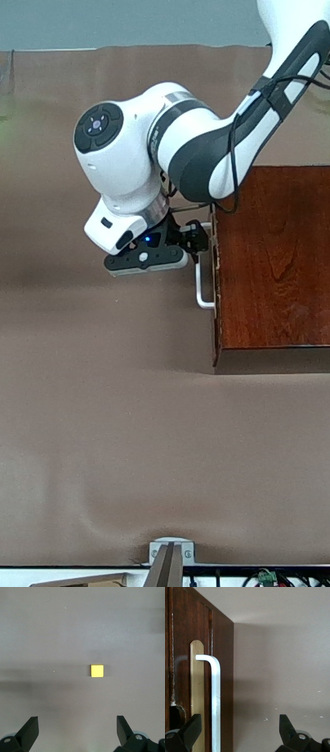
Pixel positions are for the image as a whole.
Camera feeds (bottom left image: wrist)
Measured from the camera, the block located at x=97, y=670 is 0.549 m away.
The depth of the spot at x=24, y=676 is 0.612 m.
The nearer to the camera, of the spot at x=164, y=607 and the spot at x=75, y=733, is the spot at x=164, y=607.
The range from the camera to the spot at x=96, y=720 is 0.637 m.
Measured from the camera, the spot at x=163, y=633 is 0.557 m away.
The z-distance from the camera to the spot at x=20, y=655 is 0.596 m.
The estimated distance from the block located at x=97, y=670 to the spot at x=164, y=607 is 0.386 m.
In this image, the depth of the spot at x=134, y=601 is roughly 0.541 m.
